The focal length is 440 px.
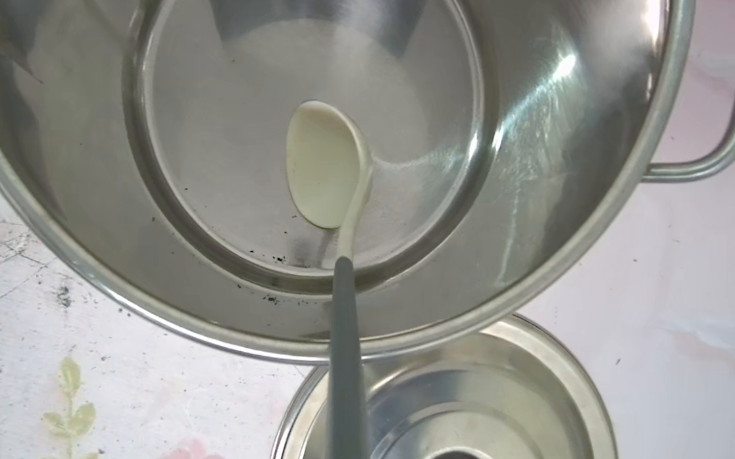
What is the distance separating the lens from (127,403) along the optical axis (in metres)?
0.299

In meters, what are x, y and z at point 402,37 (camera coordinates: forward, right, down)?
(0.327, 0.024, -0.128)

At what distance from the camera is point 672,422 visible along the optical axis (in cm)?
35.7

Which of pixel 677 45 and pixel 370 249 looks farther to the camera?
pixel 370 249

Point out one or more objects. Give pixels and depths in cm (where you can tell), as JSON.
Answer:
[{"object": "cream-bowled grey-handled spoon", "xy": [330, 168]}, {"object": "shiny steel stockpot", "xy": [570, 72], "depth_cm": 23.4}]

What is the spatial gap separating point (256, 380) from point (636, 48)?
0.283m

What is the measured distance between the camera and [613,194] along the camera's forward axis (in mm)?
167

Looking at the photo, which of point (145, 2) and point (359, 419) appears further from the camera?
point (145, 2)

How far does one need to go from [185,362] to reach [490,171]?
0.821ft

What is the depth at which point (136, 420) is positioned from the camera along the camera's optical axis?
30.0 centimetres

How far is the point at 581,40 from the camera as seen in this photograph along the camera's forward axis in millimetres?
227

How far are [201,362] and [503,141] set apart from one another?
0.838 feet

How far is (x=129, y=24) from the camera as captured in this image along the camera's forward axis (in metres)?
0.283

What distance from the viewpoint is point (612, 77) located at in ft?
0.655

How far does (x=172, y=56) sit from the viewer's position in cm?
30.2

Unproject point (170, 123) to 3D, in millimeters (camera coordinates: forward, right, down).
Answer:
(301, -137, -68)

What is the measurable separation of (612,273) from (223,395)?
0.306 metres
